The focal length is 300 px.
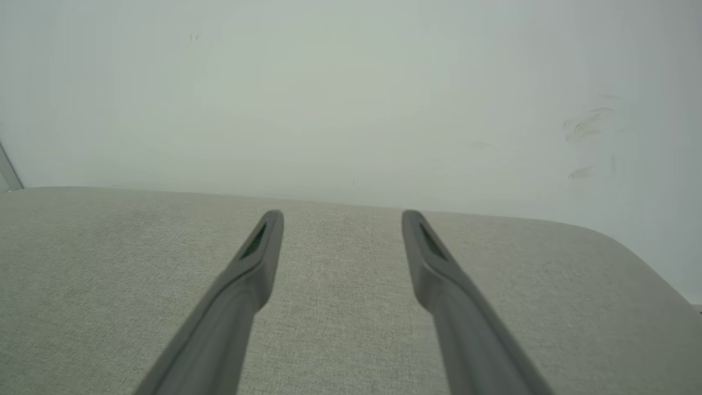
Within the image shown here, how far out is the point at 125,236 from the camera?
36.9cm

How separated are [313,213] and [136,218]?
0.839 feet

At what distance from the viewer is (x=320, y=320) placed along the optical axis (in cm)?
26.1

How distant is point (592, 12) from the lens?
1.531ft

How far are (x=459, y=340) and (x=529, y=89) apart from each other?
584 mm

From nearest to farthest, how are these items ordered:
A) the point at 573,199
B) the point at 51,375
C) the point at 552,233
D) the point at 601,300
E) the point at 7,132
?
the point at 51,375 < the point at 601,300 < the point at 552,233 < the point at 573,199 < the point at 7,132

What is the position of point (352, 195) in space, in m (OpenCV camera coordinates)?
(0.003, -0.005, 0.657)

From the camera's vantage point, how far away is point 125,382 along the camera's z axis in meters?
0.207

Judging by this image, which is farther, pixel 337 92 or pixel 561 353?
pixel 337 92

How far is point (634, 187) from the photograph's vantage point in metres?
0.570

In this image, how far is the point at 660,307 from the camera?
300 mm

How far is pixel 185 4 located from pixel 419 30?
427 mm

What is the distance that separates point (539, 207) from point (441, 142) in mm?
245

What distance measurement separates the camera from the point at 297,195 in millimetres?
672

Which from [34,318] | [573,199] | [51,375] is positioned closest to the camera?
[51,375]

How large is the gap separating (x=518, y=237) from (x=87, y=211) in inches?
24.78

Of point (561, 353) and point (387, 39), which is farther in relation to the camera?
point (387, 39)

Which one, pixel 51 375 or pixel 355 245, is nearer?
pixel 51 375

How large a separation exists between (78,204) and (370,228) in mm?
475

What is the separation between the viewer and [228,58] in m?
0.562

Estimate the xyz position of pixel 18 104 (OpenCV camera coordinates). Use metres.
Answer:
(-0.824, -0.232, 0.667)

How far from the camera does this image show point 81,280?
0.963ft

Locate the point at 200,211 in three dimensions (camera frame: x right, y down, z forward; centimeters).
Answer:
(-22.7, 2.1, 43.8)
